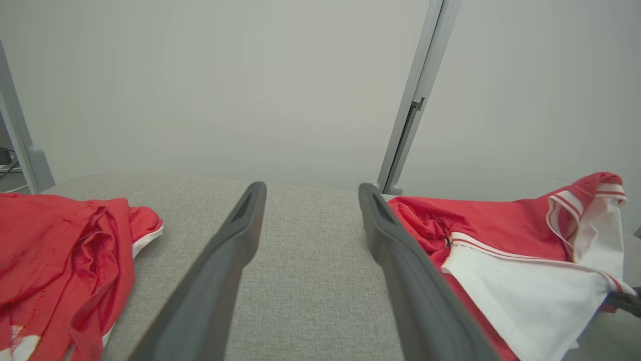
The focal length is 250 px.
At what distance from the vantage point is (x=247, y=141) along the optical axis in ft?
2.185

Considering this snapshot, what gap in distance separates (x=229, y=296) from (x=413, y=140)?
0.700 meters

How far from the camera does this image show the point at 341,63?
58.7cm

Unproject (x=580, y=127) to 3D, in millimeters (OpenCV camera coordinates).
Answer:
(768, -140, 679)

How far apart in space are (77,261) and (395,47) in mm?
659

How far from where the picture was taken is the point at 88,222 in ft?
0.686

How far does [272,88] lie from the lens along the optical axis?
60.7 centimetres

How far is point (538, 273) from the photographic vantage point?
0.749ft

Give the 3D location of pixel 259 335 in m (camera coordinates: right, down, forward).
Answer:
(-0.047, 0.126, 0.189)

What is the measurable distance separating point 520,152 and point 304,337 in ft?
2.716

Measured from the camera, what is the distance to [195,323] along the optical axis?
56mm

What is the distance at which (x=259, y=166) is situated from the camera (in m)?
0.703

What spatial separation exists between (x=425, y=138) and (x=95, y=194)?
0.722 m

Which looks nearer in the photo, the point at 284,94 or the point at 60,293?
the point at 60,293

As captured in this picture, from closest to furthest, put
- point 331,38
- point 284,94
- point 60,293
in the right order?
point 60,293 < point 331,38 < point 284,94

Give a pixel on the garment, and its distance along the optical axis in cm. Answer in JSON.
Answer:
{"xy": [501, 230], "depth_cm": 31.0}

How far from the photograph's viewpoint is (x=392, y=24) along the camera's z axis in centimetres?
55.4

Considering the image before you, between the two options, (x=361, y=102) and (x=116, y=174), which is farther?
(x=361, y=102)
